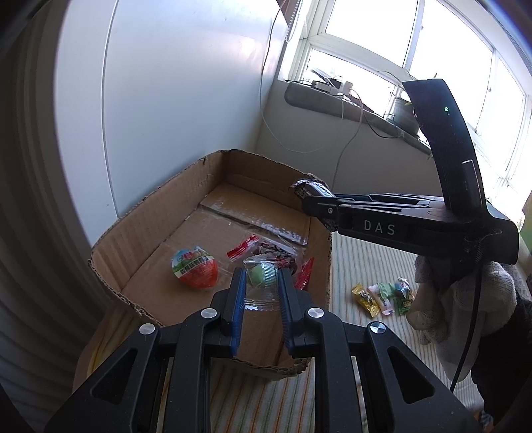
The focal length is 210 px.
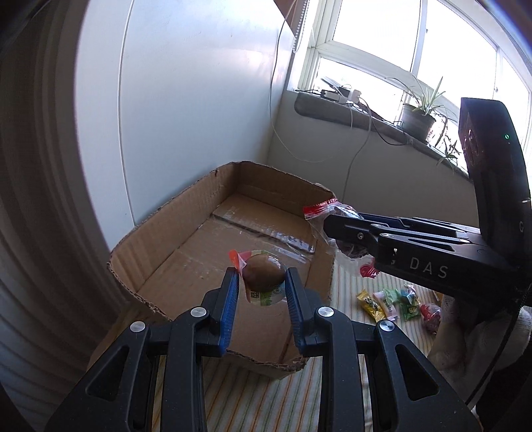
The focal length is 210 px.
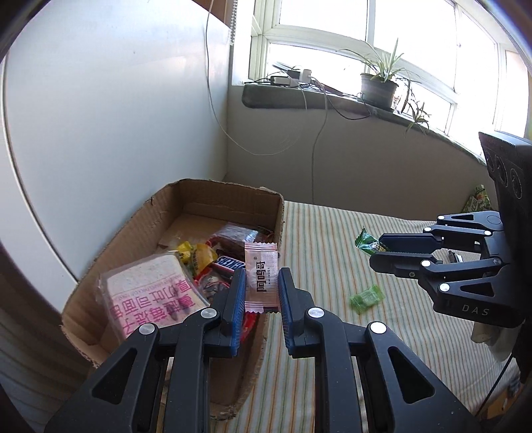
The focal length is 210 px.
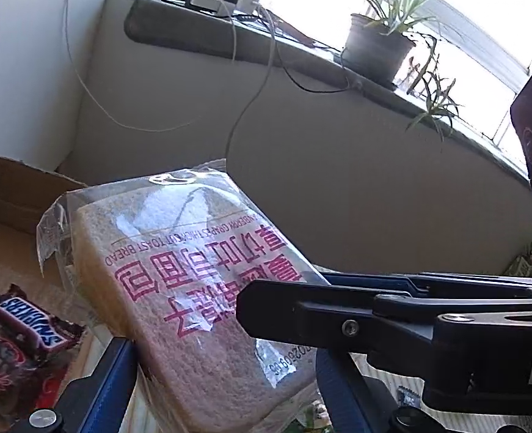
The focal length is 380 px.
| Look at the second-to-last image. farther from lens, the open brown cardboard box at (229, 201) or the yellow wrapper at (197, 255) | The open brown cardboard box. |
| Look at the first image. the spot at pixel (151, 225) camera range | 7 inches. |
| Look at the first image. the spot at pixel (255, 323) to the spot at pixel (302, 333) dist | 4 inches. |
